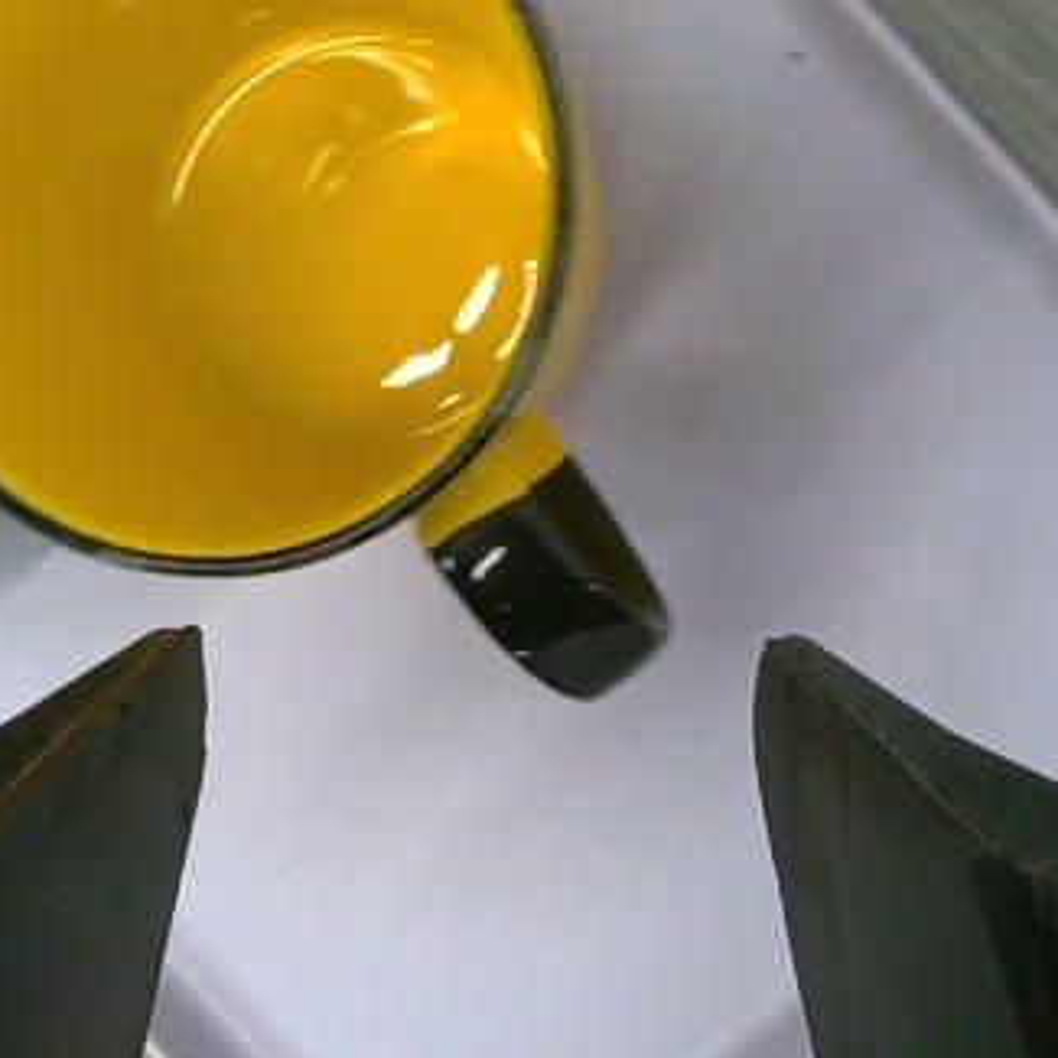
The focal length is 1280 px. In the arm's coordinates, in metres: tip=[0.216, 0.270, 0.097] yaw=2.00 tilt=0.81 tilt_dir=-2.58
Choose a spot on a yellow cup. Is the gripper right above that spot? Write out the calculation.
Yellow cup: at (203, 170)
Spot straight below the gripper: (481, 654)
Offset right in the picture ≈ -0.053 m
Offset up in the picture ≈ 0.068 m
Picture right, in the arm's axes = (cos(yaw), sin(yaw)) = (cos(2.00), sin(2.00)) = (-0.416, 0.909)
Picture up, in the arm's axes = (-sin(yaw), cos(yaw)) = (-0.909, -0.416)
Move = offset right × picture right + offset up × picture up = -0.053 × (-0.416, 0.909) + 0.068 × (-0.909, -0.416) = (-0.040, -0.076) m
New position = tip + move = (0.216, 0.270) + (-0.040, -0.076) = (0.176, 0.194) m
Length of the move = √((-0.040)² + (-0.076)²) = 0.086 m
Lined up (within 0.02 m)? 0.086 ≥ 0.02, so no
